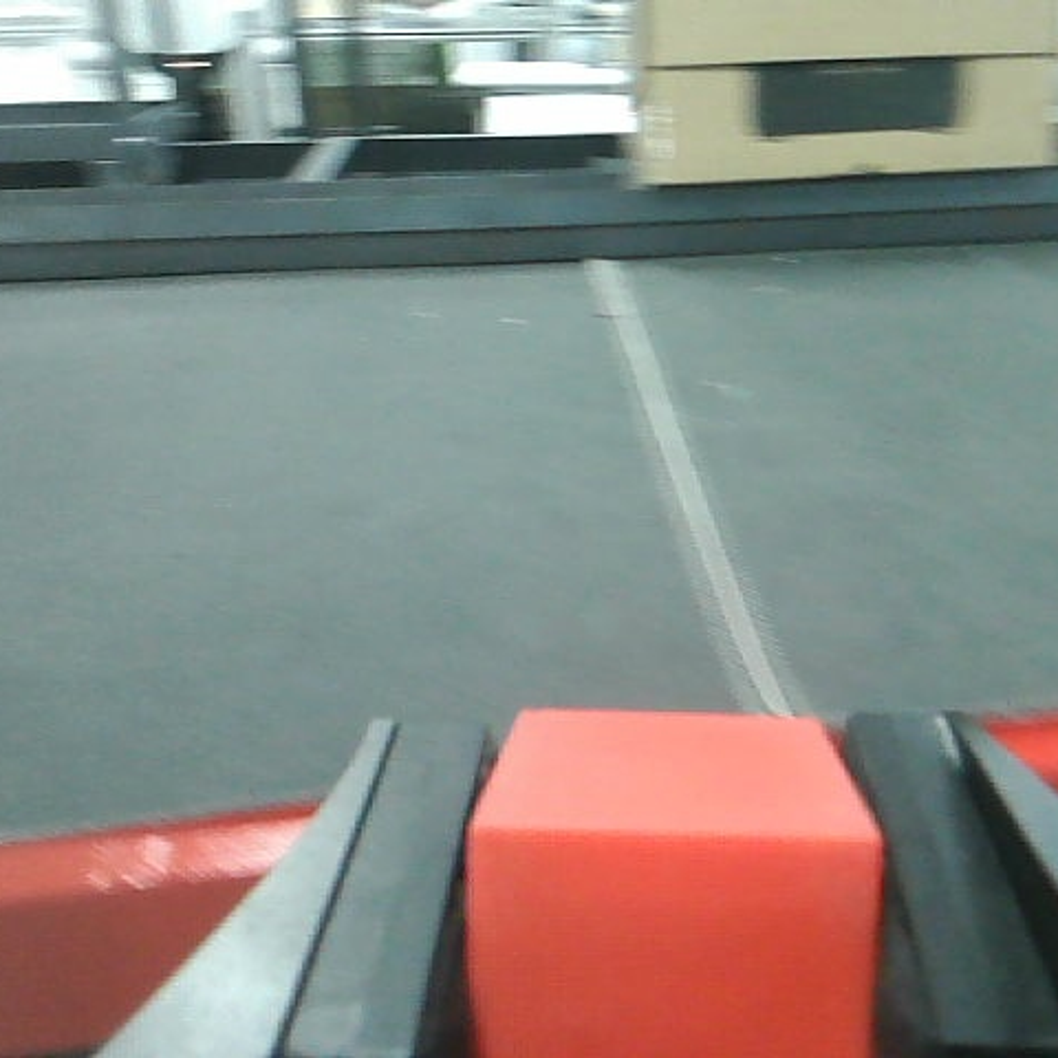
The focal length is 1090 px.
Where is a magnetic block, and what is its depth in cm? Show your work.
Pixel: (675, 884)
Opposite edges: (468, 883), (882, 883)
Span in pixels = 882 - 468 = 414 px
Physical span ≈ 3.3 cm
Distance from the camera = focal length · physical span / span in pixels = 1090 · 3.3 / 414 = 8.7 cm
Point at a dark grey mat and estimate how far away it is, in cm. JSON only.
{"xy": [349, 488], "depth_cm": 77.2}
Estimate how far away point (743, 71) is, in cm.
134.1
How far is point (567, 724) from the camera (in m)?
0.11
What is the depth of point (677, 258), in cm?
132.0
